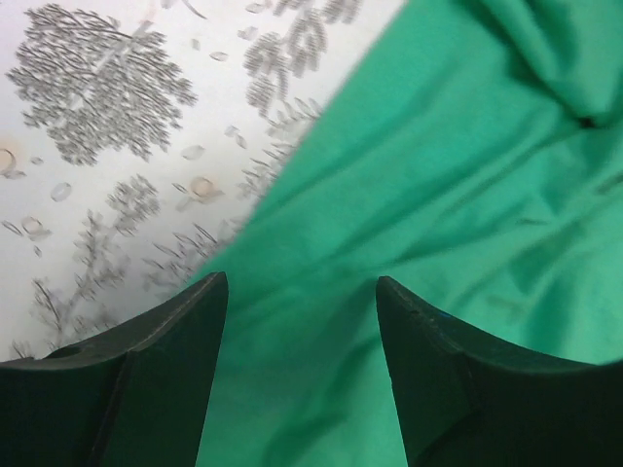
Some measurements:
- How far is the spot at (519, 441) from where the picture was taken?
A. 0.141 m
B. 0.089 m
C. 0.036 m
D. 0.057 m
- D
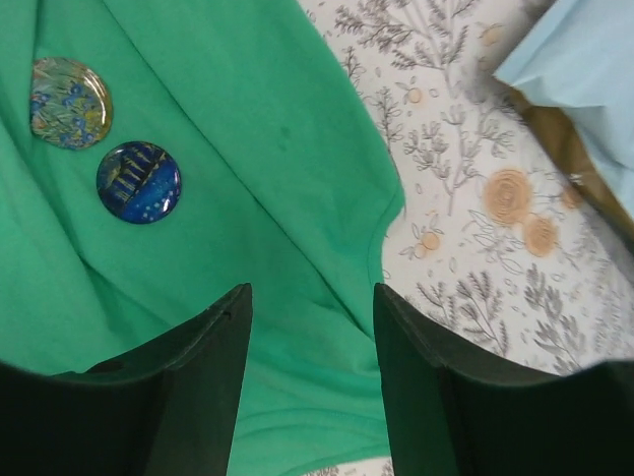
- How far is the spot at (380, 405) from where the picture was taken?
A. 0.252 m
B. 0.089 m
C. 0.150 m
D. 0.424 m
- A
